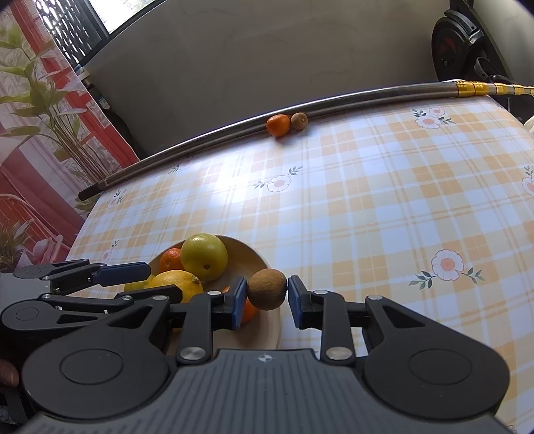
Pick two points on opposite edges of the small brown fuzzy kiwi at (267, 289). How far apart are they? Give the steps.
Physical size ≈ 2.4 cm
Edges: (267, 268), (267, 310)
Size in pixels = 310 - 268 = 42 px
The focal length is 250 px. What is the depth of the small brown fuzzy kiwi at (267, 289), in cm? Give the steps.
Distance = focal length × physical size / size in pixels = 250 × 2.4 / 42 = 14.3 cm
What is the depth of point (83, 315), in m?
0.112
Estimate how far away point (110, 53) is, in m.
1.071
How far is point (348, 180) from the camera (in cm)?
27.4
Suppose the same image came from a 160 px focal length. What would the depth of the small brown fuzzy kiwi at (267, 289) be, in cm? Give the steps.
Distance = focal length × physical size / size in pixels = 160 × 2.4 / 42 = 9.1 cm
